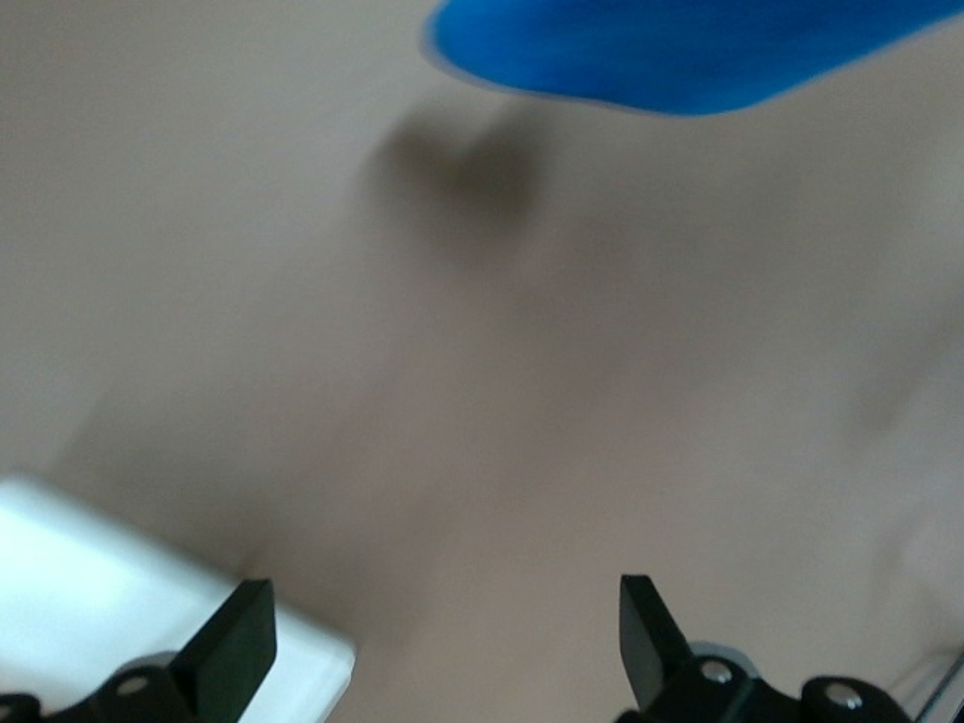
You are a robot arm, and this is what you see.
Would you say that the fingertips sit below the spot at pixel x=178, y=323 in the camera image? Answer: yes
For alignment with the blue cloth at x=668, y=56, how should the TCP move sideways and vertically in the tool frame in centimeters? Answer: right by 7.8 and up by 17.4
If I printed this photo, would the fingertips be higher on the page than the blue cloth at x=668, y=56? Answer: no
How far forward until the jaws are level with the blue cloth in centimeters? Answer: 6.9
